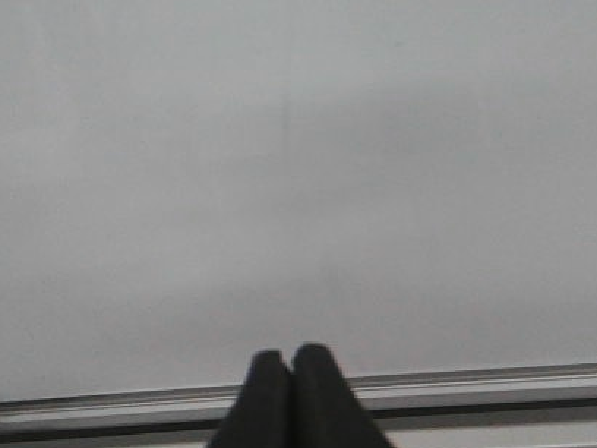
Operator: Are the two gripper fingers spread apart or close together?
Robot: Close together
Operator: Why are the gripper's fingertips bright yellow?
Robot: The gripper's fingertips aren't yellow; they're dark, nearly black.
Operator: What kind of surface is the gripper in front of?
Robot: A plain, pale grey-white surface
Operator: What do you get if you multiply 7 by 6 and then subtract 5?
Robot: You get 37, since 7 times 6 is 42 and 42 minus 5 is 37.
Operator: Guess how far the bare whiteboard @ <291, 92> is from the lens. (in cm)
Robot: 21.7 centimetres
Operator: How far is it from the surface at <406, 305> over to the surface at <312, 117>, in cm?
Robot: 9.0 centimetres
